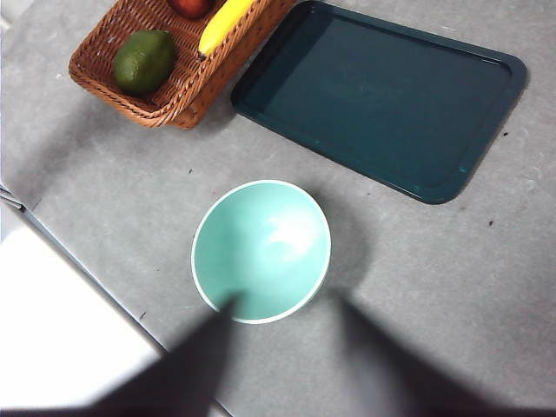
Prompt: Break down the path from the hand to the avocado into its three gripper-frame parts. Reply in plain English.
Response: The displacement from the fingertips to the avocado in the end-effector frame is 16.4 cm to the left, 6.5 cm up and 38.5 cm forward.

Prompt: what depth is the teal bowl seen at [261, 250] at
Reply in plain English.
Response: From where the picture was taken, the teal bowl is about 37.5 cm away.

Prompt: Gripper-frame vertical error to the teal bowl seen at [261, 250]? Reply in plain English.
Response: The gripper's vertical error to the teal bowl seen at [261, 250], expressed in its own frame, is 10.2 cm down.

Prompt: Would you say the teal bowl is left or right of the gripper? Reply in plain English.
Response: Relative to my fingers, the teal bowl is on my left.

